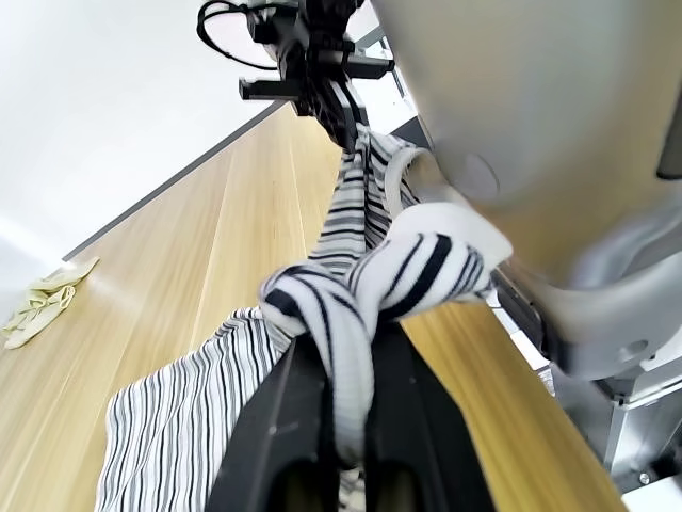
The camera is separated from pixel [453, 261] by 80mm.
Pixel [228, 178] has a depth from the camera of 658mm.
The photo places pixel [306, 243] at a depth of 379mm.
The range from the camera to pixel [115, 307] is 532mm.
Along the camera's viewing axis, pixel [20, 233] is 828mm out.
Comparing pixel [146, 143] with pixel [595, 20], the object at greater depth is pixel [146, 143].
The real-world distance between pixel [595, 20] and pixel [146, 143] is approximately 921mm.
Taking depth into account, pixel [115, 307] and pixel [20, 233] are 575mm apart.
